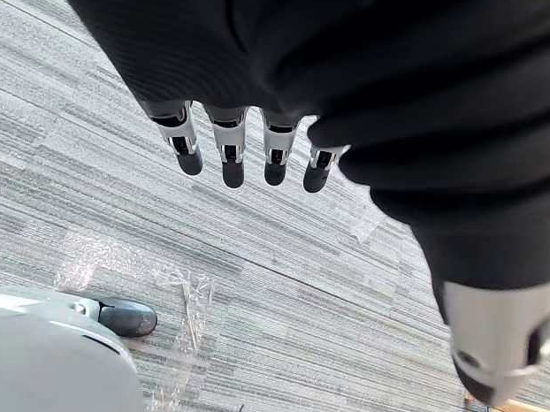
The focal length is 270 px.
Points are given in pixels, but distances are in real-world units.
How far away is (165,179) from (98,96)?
22.4cm

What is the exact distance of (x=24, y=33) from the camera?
587 millimetres

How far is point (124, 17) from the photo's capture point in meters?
0.07

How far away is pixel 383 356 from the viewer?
72.1cm

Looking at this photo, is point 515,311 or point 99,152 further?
point 99,152

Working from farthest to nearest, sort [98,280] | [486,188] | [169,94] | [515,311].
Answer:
[98,280]
[169,94]
[515,311]
[486,188]

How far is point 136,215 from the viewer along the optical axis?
1.914ft

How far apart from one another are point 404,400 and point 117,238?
33.63 inches

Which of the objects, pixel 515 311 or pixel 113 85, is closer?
pixel 515 311

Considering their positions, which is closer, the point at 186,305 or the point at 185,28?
the point at 185,28

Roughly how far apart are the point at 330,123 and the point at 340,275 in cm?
71.2

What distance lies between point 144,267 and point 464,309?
599mm

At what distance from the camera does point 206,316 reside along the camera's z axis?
23.13 inches

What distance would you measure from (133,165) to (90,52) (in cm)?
27.2

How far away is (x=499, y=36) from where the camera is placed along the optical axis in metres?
0.04

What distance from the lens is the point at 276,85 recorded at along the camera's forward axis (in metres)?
0.07

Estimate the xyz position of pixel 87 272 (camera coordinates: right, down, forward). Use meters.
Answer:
(-0.368, 0.132, 0.534)

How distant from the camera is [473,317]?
0.256 ft

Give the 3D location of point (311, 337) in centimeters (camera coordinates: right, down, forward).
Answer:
(9.3, 33.2, 66.0)

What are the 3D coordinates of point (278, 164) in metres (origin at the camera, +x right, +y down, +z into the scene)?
(0.003, -0.030, 0.193)

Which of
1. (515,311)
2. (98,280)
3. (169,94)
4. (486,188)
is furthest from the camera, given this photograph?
(98,280)

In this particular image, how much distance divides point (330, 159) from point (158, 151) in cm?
55.5

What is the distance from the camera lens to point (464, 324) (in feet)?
0.27
